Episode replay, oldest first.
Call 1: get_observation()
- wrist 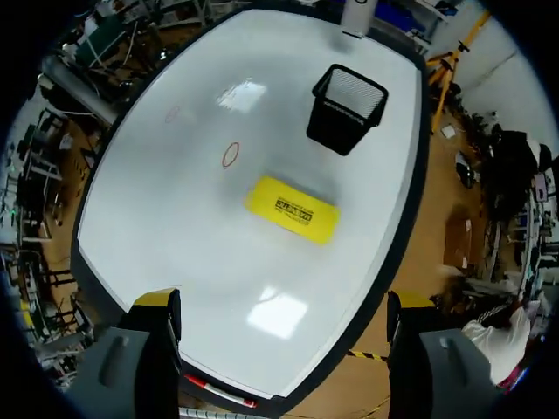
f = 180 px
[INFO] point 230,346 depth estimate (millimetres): 224
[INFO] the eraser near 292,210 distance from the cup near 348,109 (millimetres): 132
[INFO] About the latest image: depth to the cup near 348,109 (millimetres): 159
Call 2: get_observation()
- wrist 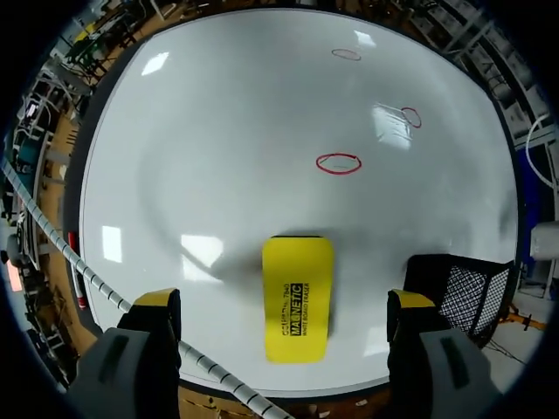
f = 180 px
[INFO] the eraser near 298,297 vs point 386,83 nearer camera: eraser near 298,297
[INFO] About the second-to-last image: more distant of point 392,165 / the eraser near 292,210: point 392,165
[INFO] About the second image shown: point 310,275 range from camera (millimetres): 121
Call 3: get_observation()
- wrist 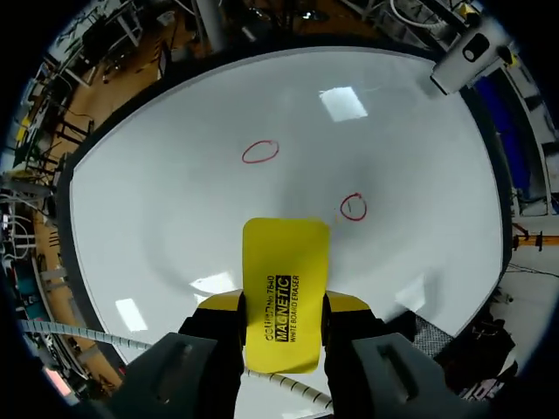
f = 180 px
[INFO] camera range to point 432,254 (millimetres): 187
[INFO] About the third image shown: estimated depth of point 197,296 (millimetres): 175
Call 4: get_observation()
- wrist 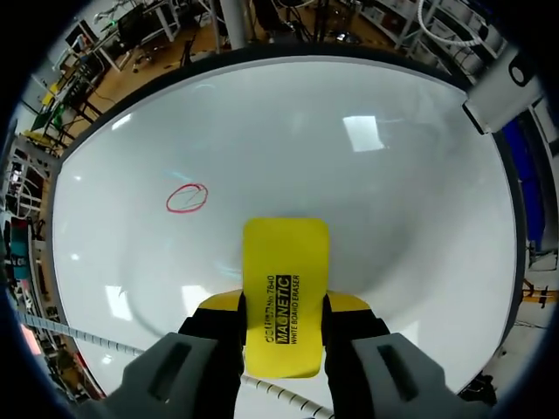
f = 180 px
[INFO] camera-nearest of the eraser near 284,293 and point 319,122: eraser near 284,293
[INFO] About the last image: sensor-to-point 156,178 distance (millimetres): 136
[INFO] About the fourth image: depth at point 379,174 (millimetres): 133
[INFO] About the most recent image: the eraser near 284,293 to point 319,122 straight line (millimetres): 132
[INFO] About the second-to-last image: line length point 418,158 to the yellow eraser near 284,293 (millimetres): 239
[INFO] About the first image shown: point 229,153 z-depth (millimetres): 253
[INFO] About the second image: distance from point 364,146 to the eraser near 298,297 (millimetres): 142
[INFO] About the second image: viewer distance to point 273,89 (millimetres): 157
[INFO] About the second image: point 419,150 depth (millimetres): 154
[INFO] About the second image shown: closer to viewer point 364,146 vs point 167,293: point 167,293
